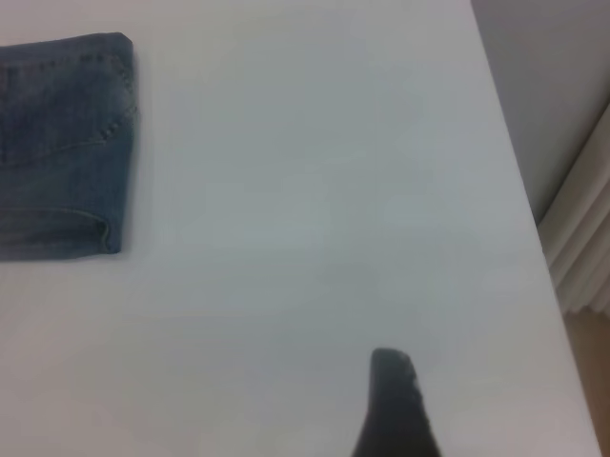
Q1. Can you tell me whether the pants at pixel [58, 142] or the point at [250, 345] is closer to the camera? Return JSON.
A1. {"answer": "point at [250, 345]"}

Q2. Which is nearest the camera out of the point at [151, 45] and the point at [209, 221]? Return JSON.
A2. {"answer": "point at [209, 221]"}

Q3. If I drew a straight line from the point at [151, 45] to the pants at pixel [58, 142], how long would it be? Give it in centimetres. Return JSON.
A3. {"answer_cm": 16.0}

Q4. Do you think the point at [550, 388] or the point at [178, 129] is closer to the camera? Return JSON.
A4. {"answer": "point at [550, 388]"}

